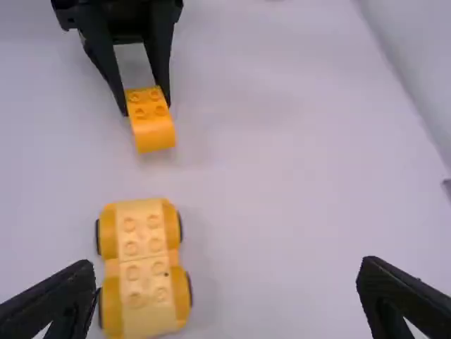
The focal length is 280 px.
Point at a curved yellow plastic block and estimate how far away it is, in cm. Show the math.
Position in the image: (151, 119)
Edges: (144, 88), (158, 150)
Apparent size = √((158 - 144)² + (150 - 88)²) = 64 px
Actual size ≈ 5.3 cm
Distance = focal length · actual size / apparent size = 280 · 5.3 / 64 = 23.2 cm
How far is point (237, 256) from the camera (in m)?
0.24
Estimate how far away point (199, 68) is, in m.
0.32
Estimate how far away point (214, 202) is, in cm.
25.6
